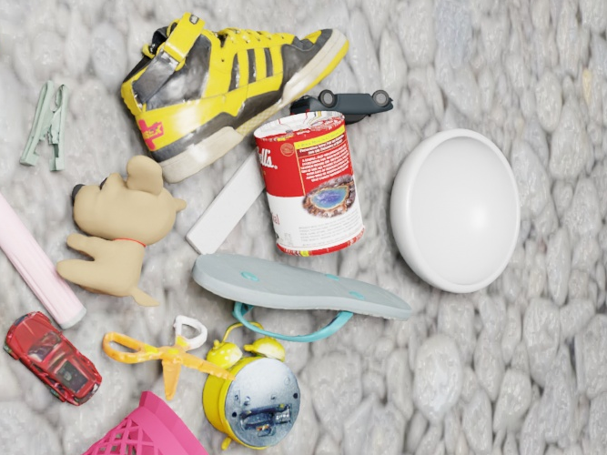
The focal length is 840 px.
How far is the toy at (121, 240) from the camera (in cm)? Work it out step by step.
Edge pixels: (141, 155), (101, 294)
True span ≈ 12.2 cm
Apparent span = √((141 − 101)² + (294 − 155)²) = 145 px
Distance = focal length × true span ÷ apparent span = 840 × 12.2 ÷ 145 = 70.7 cm
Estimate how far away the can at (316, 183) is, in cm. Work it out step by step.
Edge pixels: (296, 114), (322, 254)
True span ≈ 13.6 cm
Apparent span = √((322 − 296)² + (254 − 114)²) = 142 px
Distance = focal length × true span ÷ apparent span = 840 × 13.6 ÷ 142 = 80.5 cm
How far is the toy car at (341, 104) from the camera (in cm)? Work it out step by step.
Edge pixels: (289, 107), (393, 106)
True span ≈ 10.7 cm
Apparent span = √((393 − 289)² + (107 − 106)²) = 104 px
Distance = focal length × true span ÷ apparent span = 840 × 10.7 ÷ 104 = 86.4 cm
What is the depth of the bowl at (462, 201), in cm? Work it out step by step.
Edge pixels: (454, 129), (454, 293)
True span ≈ 18.1 cm
Apparent span = 293 − 129 = 164 px
Distance = focal length × true span ÷ apparent span = 840 × 18.1 ÷ 164 = 92.7 cm
